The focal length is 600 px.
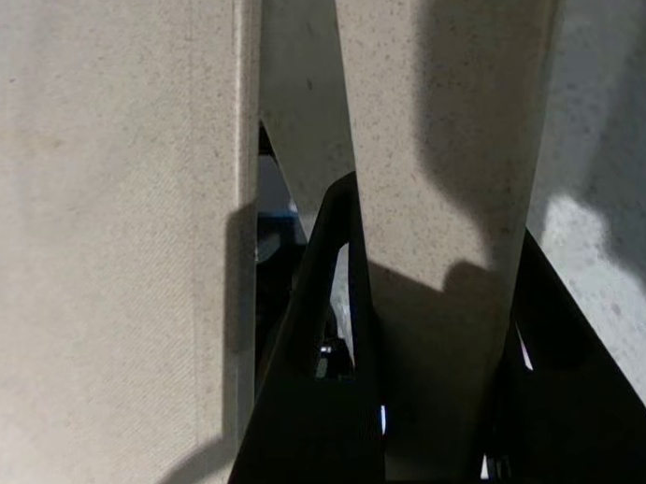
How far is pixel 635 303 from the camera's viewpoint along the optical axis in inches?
11.16

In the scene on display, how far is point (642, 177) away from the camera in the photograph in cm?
26.0

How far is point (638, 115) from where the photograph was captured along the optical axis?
249 millimetres

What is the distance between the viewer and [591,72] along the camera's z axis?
245mm

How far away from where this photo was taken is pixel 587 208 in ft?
0.882

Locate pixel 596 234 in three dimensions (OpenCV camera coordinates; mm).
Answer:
(129, -4, 273)

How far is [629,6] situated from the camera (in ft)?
0.760

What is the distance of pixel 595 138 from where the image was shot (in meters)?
0.256

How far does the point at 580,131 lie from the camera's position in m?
0.255

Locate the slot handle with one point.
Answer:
(294, 58)
